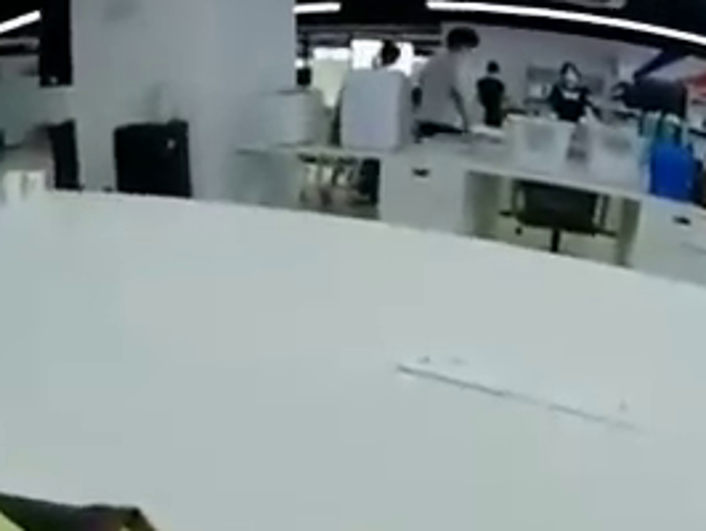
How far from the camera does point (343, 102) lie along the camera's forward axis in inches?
102.21

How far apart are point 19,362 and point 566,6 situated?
6.30m

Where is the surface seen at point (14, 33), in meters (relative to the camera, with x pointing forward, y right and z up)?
(4.901, -3.488, 2.664)

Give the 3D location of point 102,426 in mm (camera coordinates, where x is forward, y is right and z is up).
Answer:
(462, -229, -144)

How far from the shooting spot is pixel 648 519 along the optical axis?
37.7 cm

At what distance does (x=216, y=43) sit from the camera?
2.84 metres

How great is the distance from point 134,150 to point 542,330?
2.60 meters

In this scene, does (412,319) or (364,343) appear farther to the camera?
(412,319)

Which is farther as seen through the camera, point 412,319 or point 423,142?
point 423,142

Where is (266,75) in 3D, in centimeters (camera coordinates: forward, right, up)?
(329.9, -49.9, 117.8)

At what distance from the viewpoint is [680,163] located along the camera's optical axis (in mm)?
2133

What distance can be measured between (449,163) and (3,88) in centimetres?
488.9

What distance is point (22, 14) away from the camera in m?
4.43

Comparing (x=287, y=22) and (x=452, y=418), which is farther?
(x=287, y=22)

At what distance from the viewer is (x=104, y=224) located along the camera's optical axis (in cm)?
119.7

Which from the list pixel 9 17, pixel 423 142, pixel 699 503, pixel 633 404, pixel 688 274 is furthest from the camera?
pixel 9 17

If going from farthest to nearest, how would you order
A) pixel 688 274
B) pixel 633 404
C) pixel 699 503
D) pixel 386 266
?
1. pixel 688 274
2. pixel 386 266
3. pixel 633 404
4. pixel 699 503

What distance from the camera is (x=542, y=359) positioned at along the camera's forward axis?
25.37 inches

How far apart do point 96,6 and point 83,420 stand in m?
3.27

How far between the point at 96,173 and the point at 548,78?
4821 mm

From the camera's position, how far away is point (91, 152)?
10.494 feet

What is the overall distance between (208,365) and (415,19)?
6.35 metres

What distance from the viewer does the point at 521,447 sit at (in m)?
0.47
